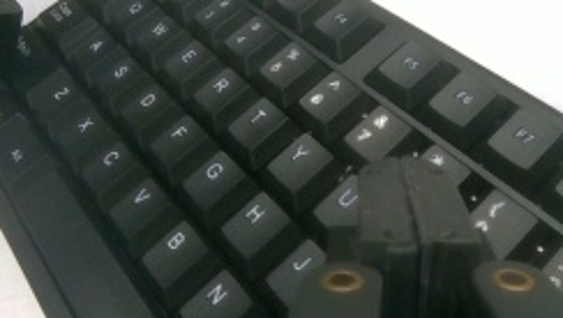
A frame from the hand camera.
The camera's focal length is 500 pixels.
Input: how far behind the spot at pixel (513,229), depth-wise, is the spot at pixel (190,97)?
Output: 0.06 m
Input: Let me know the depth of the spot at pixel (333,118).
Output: 0.13 m
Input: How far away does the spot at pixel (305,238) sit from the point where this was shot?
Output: 0.12 m
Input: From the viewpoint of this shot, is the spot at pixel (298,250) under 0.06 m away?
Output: No
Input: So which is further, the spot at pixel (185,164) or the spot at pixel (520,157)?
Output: The spot at pixel (185,164)
